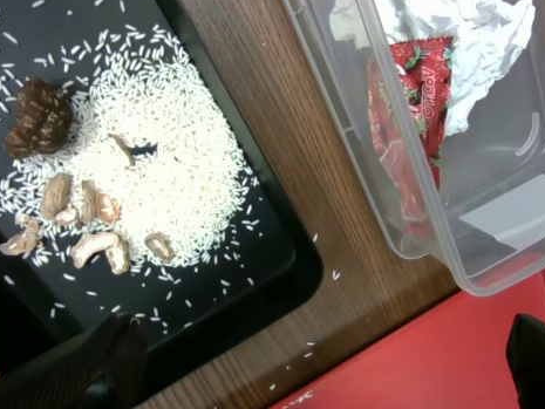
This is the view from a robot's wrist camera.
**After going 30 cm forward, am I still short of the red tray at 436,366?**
no

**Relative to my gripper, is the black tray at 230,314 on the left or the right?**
left

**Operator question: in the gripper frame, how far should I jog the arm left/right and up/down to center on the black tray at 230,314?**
left: 7.0 cm, then down: 12.3 cm

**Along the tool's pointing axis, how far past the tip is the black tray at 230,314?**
13.9 cm

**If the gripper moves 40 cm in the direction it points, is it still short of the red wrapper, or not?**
no

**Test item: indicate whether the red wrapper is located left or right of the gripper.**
right

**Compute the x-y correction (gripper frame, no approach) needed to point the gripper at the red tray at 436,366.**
right: 10.0 cm, then down: 21.7 cm

